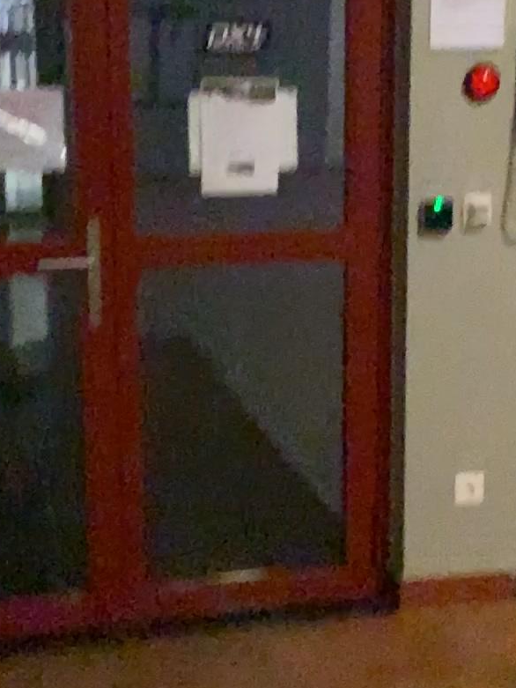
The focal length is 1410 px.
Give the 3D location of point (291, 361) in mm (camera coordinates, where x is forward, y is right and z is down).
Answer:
(4977, 119, 64)

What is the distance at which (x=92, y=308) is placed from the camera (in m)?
3.78

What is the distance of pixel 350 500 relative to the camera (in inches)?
155

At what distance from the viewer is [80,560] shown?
414 cm

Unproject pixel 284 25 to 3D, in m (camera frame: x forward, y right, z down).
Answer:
(4.66, 0.09, -1.06)

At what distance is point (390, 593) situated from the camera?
404 cm

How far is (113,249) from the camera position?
373cm

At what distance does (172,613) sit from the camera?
3982 mm

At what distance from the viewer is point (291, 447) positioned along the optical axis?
5.00 m

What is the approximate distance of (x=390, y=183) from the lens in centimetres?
374

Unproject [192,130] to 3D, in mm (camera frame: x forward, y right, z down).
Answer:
(3786, -176, -573)

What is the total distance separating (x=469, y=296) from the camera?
388cm
